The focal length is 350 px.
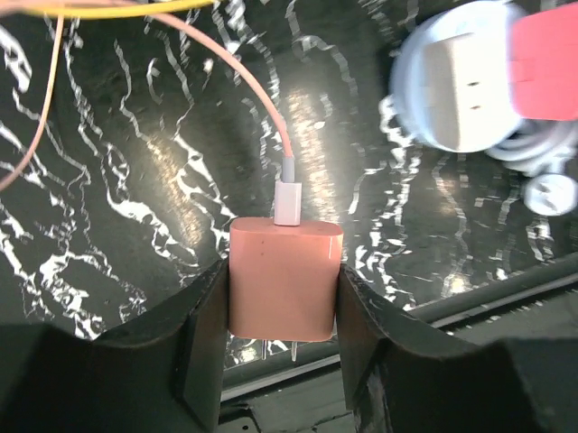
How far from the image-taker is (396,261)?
12.73 inches

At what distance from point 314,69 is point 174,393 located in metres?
0.240

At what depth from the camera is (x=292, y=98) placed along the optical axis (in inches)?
10.26

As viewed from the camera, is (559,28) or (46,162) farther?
(46,162)

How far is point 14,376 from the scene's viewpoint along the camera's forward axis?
0.107ft

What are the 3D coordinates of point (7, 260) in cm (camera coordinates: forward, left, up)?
(27.1, 22.0, -3.1)

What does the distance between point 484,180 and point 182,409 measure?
0.313 meters

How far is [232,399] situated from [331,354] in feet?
0.362

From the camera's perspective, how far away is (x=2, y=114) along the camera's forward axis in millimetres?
236

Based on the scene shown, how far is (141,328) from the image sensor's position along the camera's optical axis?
75 millimetres

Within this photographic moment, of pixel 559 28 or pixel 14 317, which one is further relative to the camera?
pixel 14 317

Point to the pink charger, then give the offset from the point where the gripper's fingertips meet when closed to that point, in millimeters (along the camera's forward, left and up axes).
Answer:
(284, 280), offset (-22, 0, -3)

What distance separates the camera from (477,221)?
1.055ft

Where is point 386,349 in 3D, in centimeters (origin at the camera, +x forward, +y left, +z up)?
(7.3, -2.0, -2.7)

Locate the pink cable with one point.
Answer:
(262, 99)

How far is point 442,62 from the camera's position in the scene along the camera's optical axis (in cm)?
20.0

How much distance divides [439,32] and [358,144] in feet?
0.304

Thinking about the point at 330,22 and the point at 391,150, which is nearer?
the point at 330,22

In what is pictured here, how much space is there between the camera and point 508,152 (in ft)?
0.882
